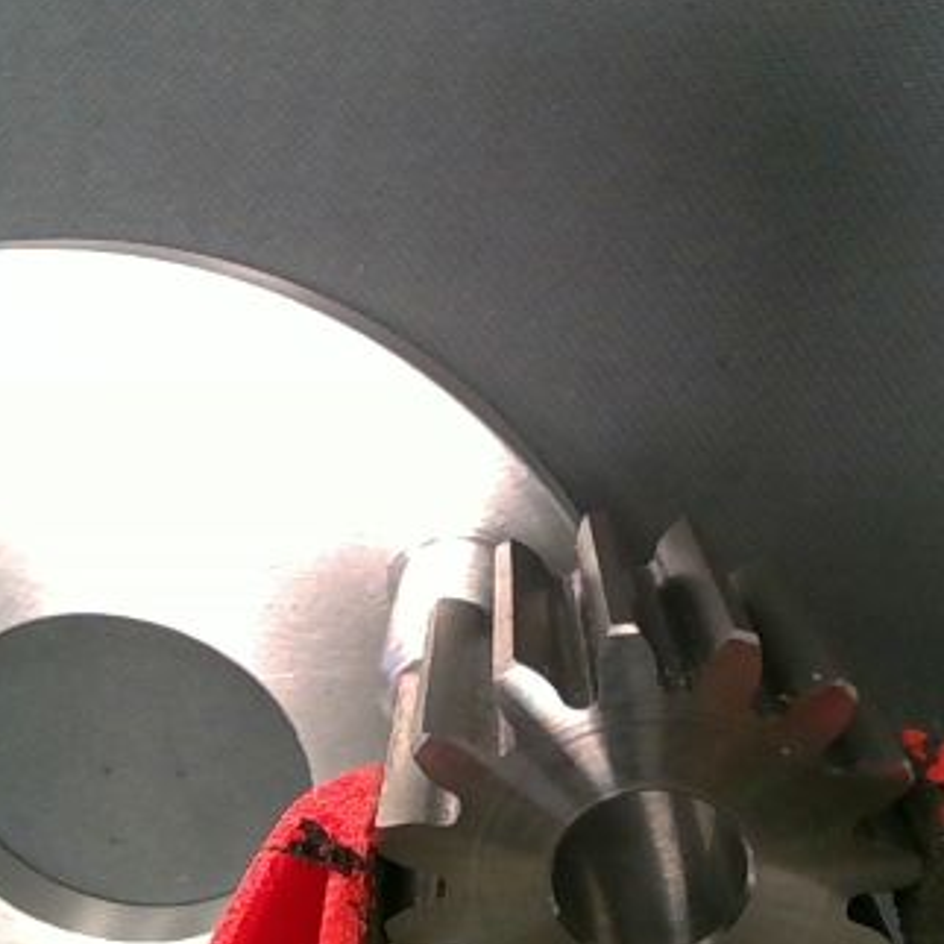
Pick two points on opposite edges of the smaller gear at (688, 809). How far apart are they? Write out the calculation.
Real span ~ 3.7 cm
Opposite edges: (389, 780), (879, 828)
Apparent span = sqrt((879 - 389)**2 + (828 - 780)**2) = 492 px
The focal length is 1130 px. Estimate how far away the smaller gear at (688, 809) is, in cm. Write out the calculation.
Depth = focal length * real span / apparent span = 1130 * 3.7 / 492 = 8.5 cm
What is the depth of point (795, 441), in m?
0.135
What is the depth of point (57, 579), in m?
0.130
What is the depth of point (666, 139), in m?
0.122
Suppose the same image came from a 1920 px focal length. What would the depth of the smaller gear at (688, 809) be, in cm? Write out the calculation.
Depth = focal length * real span / apparent span = 1920 * 3.7 / 492 = 14.4 cm
